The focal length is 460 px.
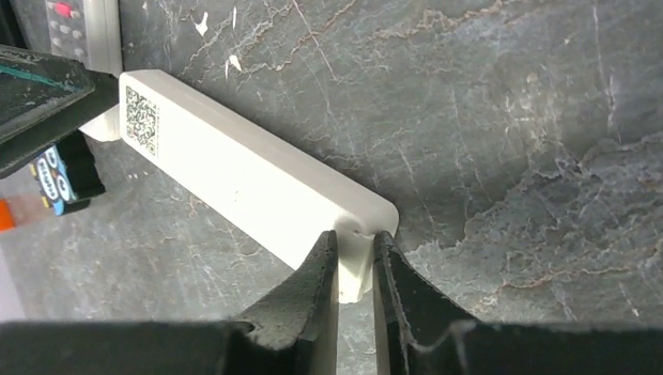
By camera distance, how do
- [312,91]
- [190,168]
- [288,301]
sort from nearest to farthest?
[288,301], [312,91], [190,168]

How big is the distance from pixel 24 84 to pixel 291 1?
0.10 meters

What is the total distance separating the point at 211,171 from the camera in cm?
18.7

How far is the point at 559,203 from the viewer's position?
0.12 meters

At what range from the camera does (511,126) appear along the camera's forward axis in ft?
0.41

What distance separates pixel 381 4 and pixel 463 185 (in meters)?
0.06

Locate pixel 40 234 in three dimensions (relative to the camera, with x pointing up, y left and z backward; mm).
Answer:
(-44, 270, -445)

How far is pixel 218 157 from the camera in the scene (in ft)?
0.60

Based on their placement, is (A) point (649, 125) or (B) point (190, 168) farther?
(B) point (190, 168)

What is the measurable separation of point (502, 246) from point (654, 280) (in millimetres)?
39

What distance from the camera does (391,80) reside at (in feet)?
0.48

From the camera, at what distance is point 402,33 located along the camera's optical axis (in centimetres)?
13.9

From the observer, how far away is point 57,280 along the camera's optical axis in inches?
17.56

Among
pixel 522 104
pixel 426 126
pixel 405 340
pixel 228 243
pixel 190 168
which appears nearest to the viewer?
pixel 405 340

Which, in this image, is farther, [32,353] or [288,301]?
[288,301]

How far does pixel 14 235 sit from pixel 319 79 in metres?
0.48

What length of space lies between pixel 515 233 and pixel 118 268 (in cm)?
29.6

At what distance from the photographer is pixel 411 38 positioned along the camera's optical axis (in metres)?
0.14

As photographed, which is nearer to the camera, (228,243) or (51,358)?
(51,358)

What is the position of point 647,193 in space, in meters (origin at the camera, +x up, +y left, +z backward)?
(-0.002, -0.076, -0.105)

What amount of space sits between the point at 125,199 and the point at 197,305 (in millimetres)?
84

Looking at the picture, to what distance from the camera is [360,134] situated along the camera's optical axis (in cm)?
15.9

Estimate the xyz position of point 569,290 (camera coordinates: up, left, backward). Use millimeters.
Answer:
(-29, -66, -124)
